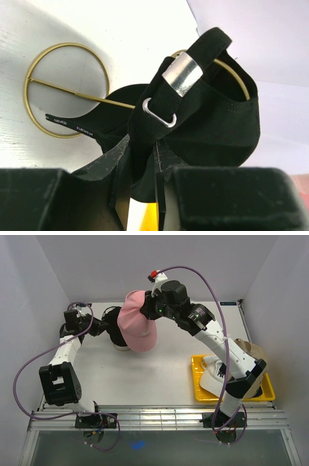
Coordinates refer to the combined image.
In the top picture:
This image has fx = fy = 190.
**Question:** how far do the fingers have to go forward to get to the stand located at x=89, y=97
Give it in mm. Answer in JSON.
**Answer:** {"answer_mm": 143}

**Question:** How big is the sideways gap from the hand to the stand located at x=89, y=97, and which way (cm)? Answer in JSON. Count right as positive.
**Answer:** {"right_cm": -9.8}

